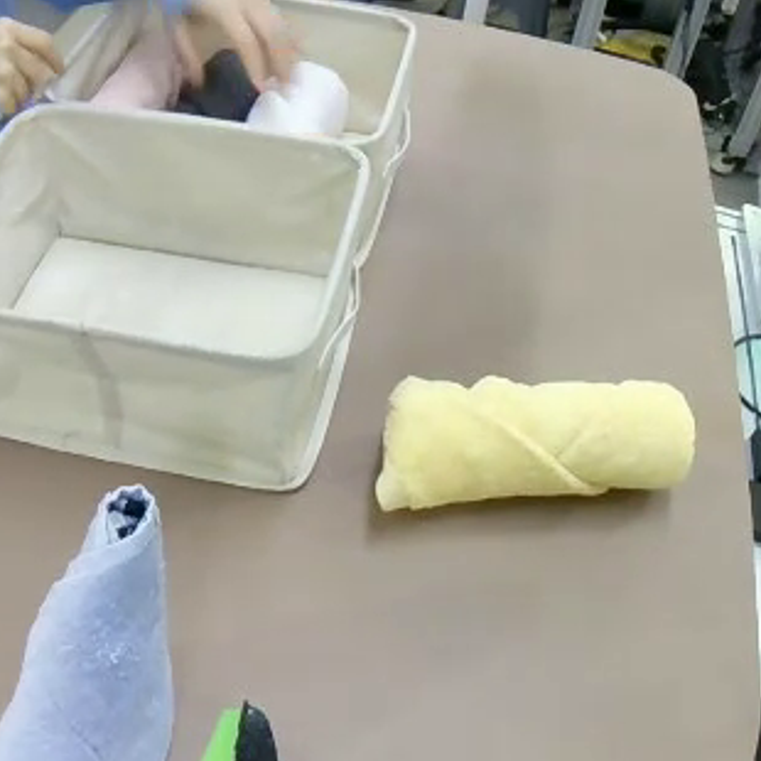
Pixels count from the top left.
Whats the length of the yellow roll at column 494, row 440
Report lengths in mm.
214 millimetres
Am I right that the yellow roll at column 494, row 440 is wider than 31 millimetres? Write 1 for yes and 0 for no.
1
